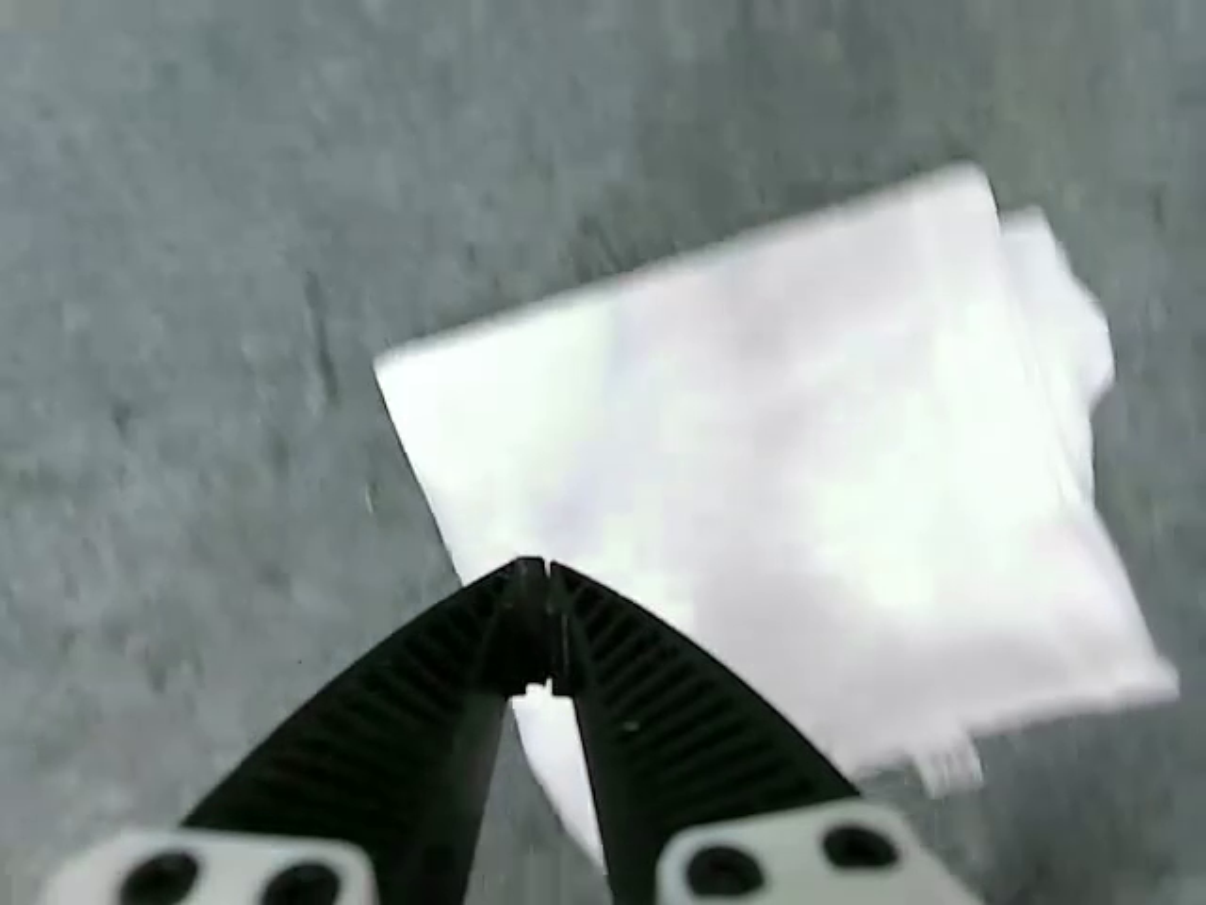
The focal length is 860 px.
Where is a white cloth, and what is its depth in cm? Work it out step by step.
Location: (805, 434)
Edges: (709, 250), (875, 768)
Apparent size = sqrt((875 - 709)^2 + (768 - 250)^2) = 544 px
True size ≈ 15.3 cm
Distance = focal length * true size / apparent size = 860 * 15.3 / 544 = 24.2 cm
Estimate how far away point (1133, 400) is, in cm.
24.3
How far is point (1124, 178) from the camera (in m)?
0.238
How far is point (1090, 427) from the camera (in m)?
0.242
